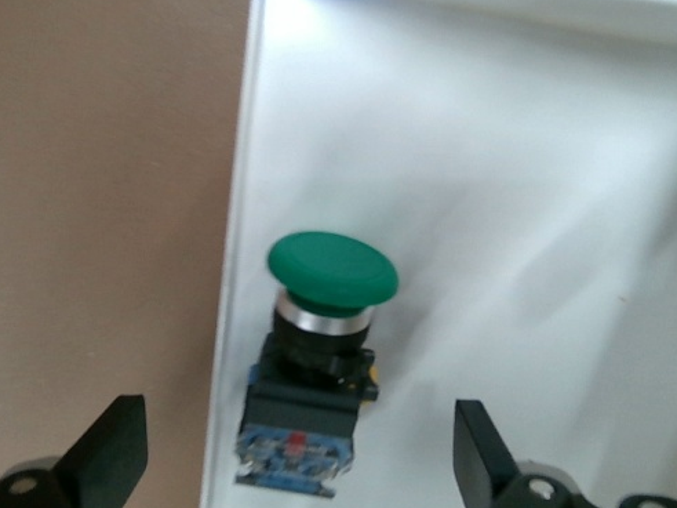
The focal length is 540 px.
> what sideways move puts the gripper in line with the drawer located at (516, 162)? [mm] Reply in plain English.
Measured left/right from the fingertips, the drawer located at (516, 162) sits 62 mm right.
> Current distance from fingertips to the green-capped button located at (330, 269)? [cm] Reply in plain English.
The Euclidean distance from the gripper fingertips to the green-capped button located at (330, 269) is 5 cm.
